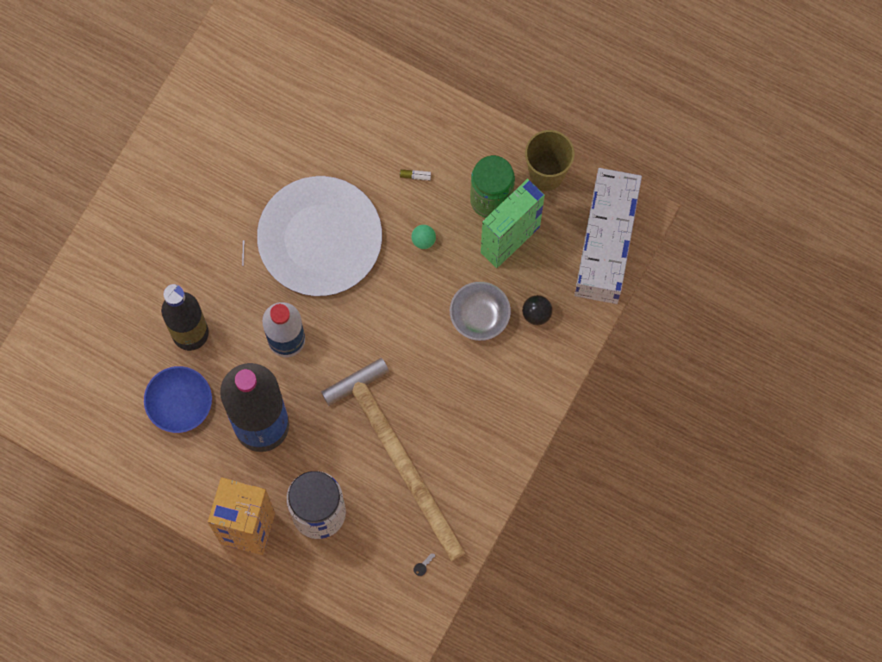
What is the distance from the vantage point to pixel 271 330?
3.49 metres

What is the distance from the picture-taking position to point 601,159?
4.40 m

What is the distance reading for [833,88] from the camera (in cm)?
444.2

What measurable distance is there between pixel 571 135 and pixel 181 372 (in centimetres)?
115.8

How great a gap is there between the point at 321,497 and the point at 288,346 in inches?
10.72

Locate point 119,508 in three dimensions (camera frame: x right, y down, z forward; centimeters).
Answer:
(-60.3, 33.3, 423.0)

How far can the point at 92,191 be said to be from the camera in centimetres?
438.6

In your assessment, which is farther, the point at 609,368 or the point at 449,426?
the point at 609,368

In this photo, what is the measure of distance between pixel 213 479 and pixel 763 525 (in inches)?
46.39

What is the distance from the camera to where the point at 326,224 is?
11.996ft

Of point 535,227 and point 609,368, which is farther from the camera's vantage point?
point 609,368

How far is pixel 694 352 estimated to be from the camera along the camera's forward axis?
14.130 feet

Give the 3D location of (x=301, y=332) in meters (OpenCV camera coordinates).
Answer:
(-0.218, 0.002, 3.539)

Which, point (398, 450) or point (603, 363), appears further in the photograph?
point (603, 363)

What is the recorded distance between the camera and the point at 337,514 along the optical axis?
3.42 m

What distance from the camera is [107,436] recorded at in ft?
11.72

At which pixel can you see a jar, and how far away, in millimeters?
(316, 504), 3400 millimeters

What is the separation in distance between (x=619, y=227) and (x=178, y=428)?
2.513 ft
